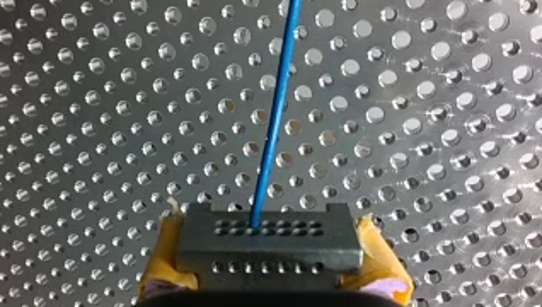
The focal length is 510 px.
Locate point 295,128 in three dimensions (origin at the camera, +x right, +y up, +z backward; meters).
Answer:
(0.014, 0.014, -0.287)

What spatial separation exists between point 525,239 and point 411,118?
0.297 feet

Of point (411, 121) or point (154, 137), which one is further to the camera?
point (154, 137)

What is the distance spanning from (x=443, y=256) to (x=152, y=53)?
7.88 inches

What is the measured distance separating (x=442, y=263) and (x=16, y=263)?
0.284 meters

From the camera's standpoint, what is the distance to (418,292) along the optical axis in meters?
0.301

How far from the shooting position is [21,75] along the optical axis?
0.311 meters

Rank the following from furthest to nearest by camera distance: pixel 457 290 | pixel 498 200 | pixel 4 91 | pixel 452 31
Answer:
pixel 4 91
pixel 457 290
pixel 498 200
pixel 452 31

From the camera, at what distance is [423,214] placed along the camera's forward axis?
28.6 centimetres

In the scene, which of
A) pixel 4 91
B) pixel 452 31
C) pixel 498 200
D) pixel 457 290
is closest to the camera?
pixel 452 31

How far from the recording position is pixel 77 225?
337 mm

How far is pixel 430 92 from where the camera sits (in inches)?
10.46

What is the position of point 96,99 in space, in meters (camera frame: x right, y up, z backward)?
(-0.105, 0.032, -0.307)

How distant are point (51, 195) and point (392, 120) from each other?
0.221 m

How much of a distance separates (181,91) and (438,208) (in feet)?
0.518

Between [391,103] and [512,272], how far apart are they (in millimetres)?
116

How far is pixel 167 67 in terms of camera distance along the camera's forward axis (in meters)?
0.290

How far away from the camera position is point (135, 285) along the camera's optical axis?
1.121ft

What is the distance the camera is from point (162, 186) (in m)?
0.314

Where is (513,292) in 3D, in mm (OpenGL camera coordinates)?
(136, -78, -289)

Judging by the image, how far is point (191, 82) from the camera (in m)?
0.290

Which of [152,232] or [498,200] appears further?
[152,232]

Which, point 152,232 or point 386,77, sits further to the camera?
point 152,232
